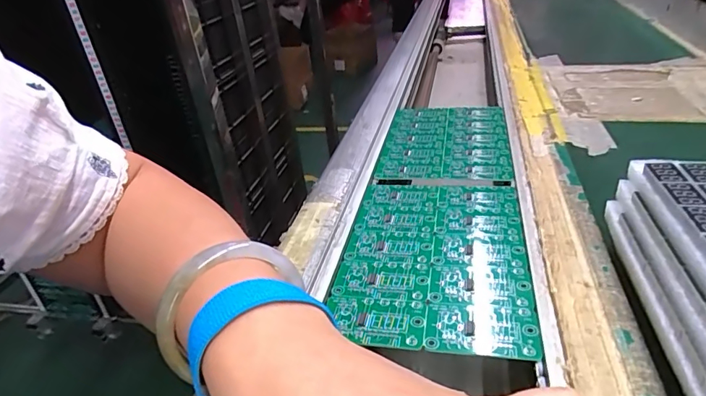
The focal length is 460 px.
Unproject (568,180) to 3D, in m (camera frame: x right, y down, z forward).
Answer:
(0.174, -0.014, 0.371)

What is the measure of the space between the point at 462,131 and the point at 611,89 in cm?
21.5

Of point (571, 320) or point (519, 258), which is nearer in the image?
point (571, 320)

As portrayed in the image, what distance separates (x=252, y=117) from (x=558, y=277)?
2.580ft

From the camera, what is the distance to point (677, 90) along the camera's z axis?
0.553 m

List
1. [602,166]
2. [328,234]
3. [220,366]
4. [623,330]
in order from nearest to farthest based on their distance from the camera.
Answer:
1. [220,366]
2. [623,330]
3. [328,234]
4. [602,166]

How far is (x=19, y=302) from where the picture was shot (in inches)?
47.78

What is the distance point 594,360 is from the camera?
226 millimetres

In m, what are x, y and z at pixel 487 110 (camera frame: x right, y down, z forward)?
(0.164, -0.107, 0.558)

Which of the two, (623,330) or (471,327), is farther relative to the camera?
(471,327)

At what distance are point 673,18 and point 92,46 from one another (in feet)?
3.164

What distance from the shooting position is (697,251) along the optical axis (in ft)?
0.648

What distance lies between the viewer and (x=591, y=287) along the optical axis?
0.265m

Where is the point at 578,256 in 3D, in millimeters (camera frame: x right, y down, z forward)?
(142, 37, 290)

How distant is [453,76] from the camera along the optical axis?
4.141ft

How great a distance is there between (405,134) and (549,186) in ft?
0.640

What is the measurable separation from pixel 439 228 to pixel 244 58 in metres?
0.675

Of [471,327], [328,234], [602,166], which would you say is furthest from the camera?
[602,166]

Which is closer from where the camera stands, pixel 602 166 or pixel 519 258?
pixel 519 258

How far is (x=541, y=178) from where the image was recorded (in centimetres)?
38.4

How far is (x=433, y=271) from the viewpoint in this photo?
309mm

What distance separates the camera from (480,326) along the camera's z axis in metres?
0.263

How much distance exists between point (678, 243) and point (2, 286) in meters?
1.495
